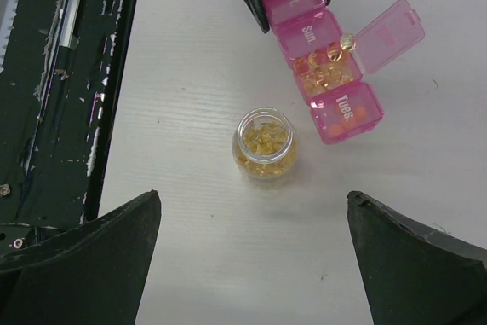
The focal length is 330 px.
- How far is the jar at column 266, row 142 from the end of the gripper fingers?
- approx 3 inches
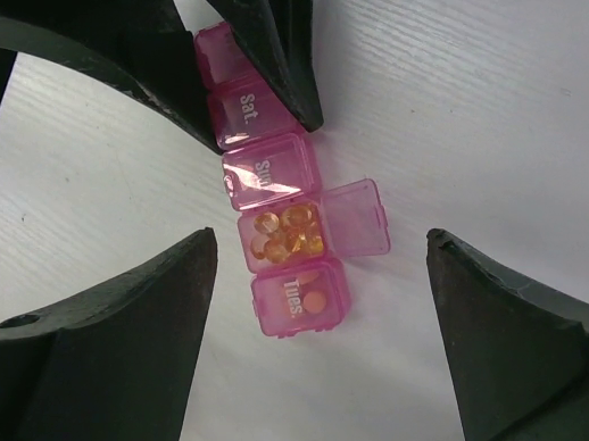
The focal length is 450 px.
- How far is the pink pill box at column 301, row 299 from the end of the gripper fingers?
- approx 2 inches
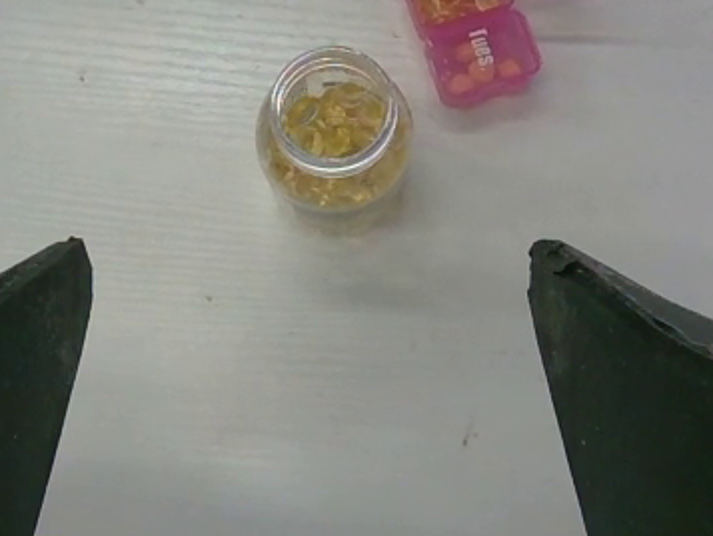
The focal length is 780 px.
- How far is the jar at column 332, row 131 from the end of the gripper fingers?
- approx 3 inches
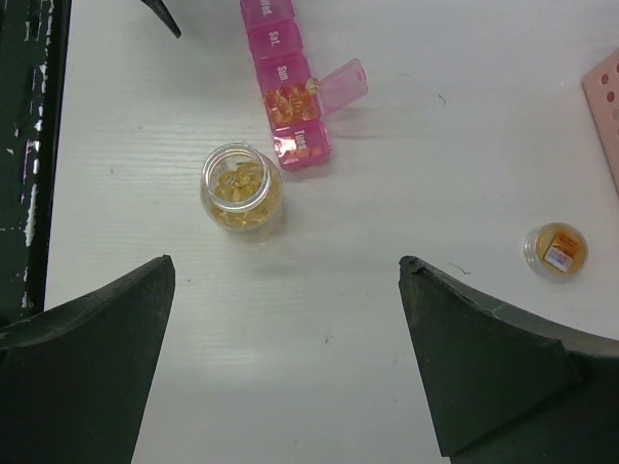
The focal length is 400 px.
- How far is the pink pill organizer at column 296, row 99 from the end of the gripper fingers?
- approx 7 inches
